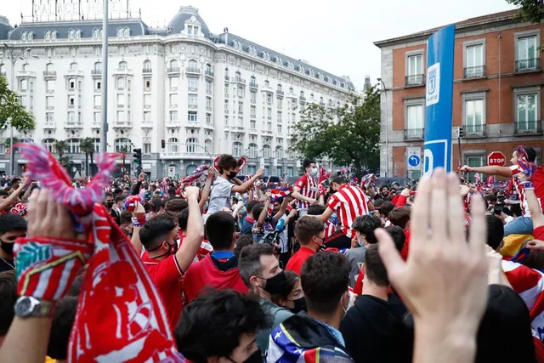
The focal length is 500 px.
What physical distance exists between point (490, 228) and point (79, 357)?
353cm

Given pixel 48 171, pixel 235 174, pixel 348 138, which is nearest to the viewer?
pixel 48 171

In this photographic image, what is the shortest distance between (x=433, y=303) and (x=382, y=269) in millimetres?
2099

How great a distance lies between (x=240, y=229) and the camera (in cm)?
1082

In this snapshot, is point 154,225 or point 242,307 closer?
point 242,307

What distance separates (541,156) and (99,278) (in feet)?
110

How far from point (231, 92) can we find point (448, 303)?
7497cm

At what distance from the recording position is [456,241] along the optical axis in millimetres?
1177

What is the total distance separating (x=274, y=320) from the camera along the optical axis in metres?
3.29

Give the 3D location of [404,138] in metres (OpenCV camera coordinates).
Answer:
(9.15, -2.94, 34.62)

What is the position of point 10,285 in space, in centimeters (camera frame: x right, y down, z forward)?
(-127, 50, 243)

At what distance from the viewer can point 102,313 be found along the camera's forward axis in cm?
165

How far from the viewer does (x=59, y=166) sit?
1.58 meters

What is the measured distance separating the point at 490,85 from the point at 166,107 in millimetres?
47737

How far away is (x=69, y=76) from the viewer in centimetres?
7088

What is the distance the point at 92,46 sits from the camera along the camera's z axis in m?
70.3

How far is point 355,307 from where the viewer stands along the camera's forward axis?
10.1 ft

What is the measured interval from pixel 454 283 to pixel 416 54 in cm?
3464

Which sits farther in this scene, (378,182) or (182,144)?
(182,144)

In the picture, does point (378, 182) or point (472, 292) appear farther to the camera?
point (378, 182)

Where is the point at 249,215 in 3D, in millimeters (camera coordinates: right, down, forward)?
(-422, 638, 9383)

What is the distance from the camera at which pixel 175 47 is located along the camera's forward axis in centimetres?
6844

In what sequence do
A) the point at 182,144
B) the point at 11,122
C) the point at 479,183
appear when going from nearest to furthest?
the point at 479,183
the point at 11,122
the point at 182,144
